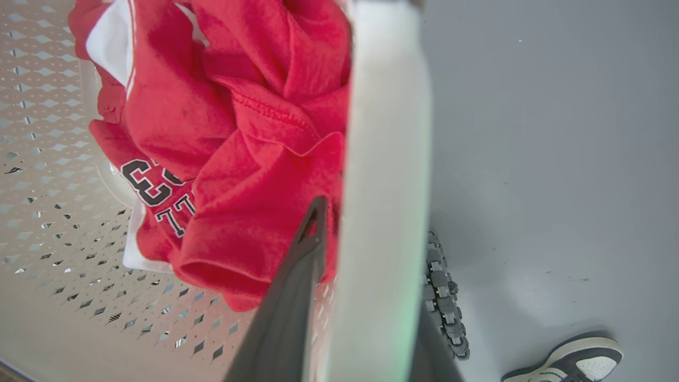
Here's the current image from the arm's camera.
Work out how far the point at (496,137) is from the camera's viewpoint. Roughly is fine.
39 centimetres from the camera.
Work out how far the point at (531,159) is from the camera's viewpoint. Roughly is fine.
39 centimetres from the camera.
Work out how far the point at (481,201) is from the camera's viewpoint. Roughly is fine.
42 centimetres from the camera.
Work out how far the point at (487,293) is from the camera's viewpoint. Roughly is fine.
48 centimetres from the camera.
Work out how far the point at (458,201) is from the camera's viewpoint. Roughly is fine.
43 centimetres from the camera.
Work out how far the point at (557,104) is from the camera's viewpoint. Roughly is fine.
36 centimetres from the camera.
